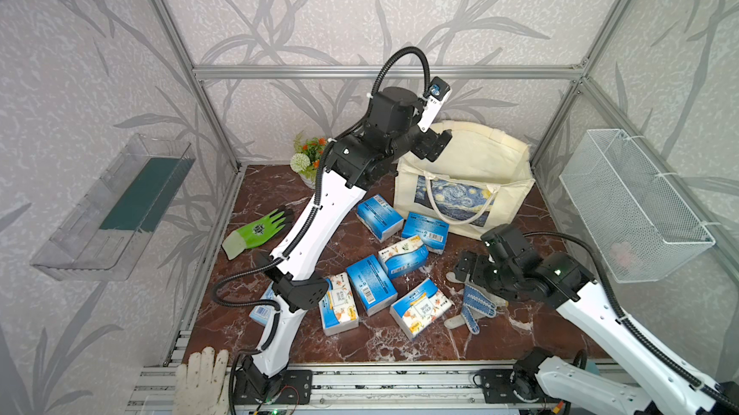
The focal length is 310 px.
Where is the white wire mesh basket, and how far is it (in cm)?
(642, 224), 63.7 cm
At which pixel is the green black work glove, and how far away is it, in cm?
(265, 230), 102.2 cm
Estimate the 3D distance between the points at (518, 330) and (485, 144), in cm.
53.3
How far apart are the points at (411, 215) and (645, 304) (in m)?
0.630
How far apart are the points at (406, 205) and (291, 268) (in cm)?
58.7
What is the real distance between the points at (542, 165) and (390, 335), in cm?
88.6
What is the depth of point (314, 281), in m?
0.542
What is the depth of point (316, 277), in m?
0.557
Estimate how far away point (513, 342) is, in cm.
82.1
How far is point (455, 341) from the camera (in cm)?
82.1
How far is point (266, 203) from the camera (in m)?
1.126
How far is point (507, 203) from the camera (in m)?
0.874
